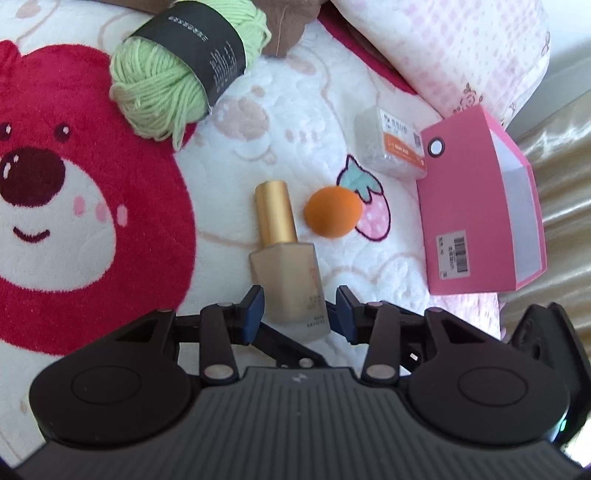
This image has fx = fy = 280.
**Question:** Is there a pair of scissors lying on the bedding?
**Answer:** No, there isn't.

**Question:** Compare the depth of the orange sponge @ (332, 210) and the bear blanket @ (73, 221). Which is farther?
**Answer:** the orange sponge

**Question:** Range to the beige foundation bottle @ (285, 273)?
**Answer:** 15.2 centimeters

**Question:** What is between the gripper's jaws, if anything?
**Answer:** A bottle of beige liquid with a gold cap is between the jaws.

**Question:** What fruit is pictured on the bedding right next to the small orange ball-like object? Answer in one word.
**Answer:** Strawberry

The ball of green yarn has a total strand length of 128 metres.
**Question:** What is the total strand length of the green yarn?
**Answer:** The green yarn's total strand length is 128 metres.

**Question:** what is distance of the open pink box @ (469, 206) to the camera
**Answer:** 24.8 centimeters

